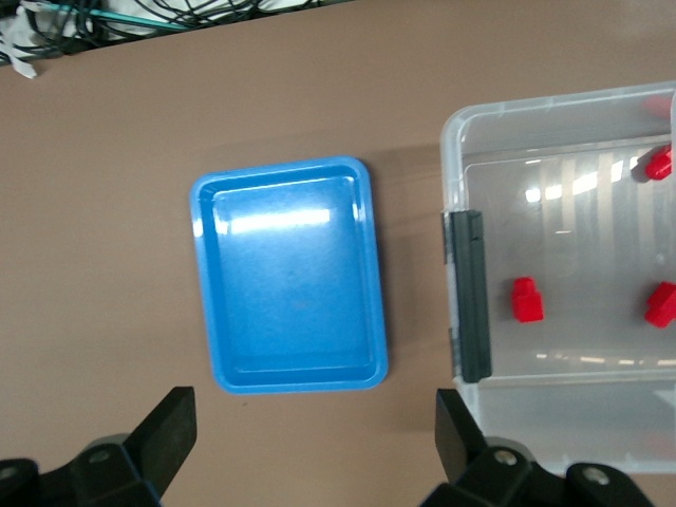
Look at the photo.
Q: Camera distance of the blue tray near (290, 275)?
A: 61 centimetres
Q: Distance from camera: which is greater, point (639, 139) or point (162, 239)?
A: Point (162, 239)
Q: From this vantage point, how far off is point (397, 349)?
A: 60 centimetres
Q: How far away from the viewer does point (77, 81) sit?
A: 63 centimetres
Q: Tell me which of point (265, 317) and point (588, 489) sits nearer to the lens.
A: Point (588, 489)
